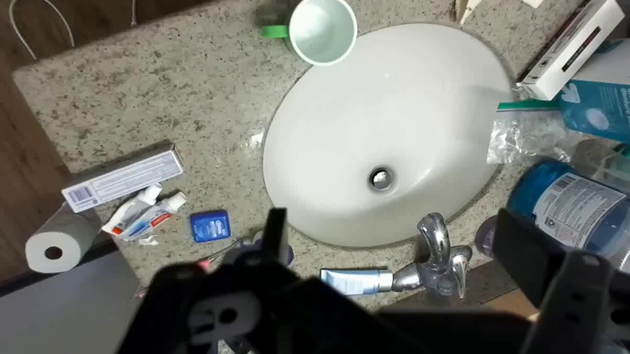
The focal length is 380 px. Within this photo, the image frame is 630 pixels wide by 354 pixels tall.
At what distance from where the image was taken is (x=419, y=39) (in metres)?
0.56

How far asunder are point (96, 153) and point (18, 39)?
0.94 metres

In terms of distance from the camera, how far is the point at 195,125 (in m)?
0.51

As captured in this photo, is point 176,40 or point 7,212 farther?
point 7,212

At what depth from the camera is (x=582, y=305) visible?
88mm

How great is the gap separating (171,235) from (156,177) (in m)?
0.10

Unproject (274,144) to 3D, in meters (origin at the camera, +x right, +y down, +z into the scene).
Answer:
(-0.059, -0.047, 0.559)

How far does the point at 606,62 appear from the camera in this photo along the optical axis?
1.766 ft

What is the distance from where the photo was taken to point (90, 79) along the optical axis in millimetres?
467

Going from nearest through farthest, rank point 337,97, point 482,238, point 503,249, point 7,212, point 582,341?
point 582,341 < point 503,249 < point 337,97 < point 482,238 < point 7,212

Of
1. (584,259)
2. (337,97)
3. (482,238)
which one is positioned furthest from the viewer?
(482,238)

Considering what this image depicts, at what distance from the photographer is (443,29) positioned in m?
0.56

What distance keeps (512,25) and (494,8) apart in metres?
0.04

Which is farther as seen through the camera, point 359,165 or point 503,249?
point 359,165

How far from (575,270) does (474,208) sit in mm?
586

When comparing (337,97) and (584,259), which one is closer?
(584,259)

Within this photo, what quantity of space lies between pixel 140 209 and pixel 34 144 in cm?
99.2

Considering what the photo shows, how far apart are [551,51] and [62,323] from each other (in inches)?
49.40

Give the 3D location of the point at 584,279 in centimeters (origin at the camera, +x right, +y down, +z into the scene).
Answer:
(7.0, 2.7, 9.9)

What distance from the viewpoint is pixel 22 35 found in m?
1.12

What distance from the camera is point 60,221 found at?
1.03 metres

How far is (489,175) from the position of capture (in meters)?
0.66

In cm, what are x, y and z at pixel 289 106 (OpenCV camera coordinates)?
(-3.6, -10.0, 54.2)
